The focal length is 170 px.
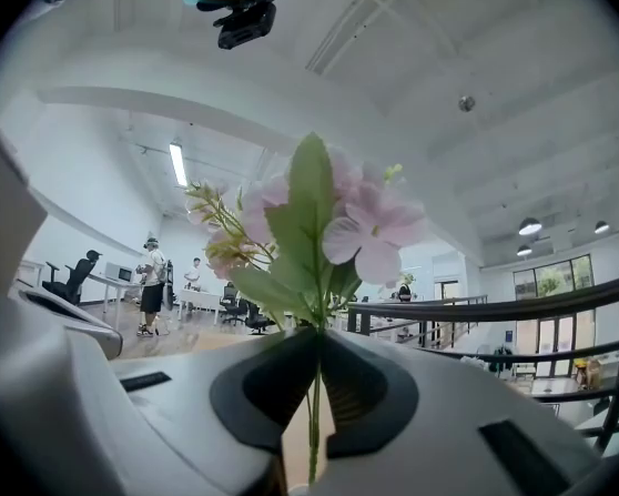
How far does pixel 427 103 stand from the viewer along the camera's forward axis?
1425 mm

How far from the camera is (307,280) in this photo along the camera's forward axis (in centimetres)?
10.6

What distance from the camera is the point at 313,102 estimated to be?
3.931 ft

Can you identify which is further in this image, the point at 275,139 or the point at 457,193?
the point at 457,193

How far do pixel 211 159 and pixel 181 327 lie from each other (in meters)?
3.18

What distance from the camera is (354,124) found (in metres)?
1.41

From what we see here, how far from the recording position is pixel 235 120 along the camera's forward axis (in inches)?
35.35

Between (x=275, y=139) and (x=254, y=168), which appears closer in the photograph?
(x=275, y=139)

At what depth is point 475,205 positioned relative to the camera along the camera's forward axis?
9.911ft

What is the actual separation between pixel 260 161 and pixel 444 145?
10.382ft

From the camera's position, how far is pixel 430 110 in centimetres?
149.9

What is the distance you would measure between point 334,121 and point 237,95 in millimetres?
836

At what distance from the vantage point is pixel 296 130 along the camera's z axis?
107.5 centimetres

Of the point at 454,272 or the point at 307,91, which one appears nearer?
the point at 307,91

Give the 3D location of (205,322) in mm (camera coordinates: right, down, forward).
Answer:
(-2430, 1728, 3452)

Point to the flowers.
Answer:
[324, 225]

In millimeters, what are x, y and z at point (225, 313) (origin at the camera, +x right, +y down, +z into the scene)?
(-2328, 1807, 4284)

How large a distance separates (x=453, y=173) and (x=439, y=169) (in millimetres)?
342
